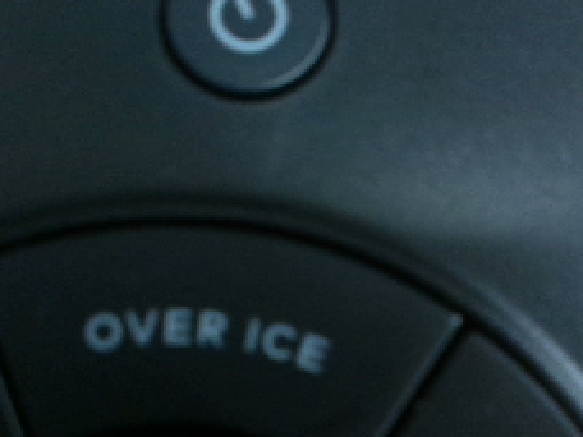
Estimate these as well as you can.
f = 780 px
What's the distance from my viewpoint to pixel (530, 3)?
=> 5.7 centimeters
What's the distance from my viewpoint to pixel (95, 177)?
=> 5.4 centimeters
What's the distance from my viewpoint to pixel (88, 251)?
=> 5.3 centimeters
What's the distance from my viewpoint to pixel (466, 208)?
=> 5.4 centimeters
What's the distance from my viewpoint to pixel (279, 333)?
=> 5.1 centimeters
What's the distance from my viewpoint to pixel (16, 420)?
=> 5.0 centimeters
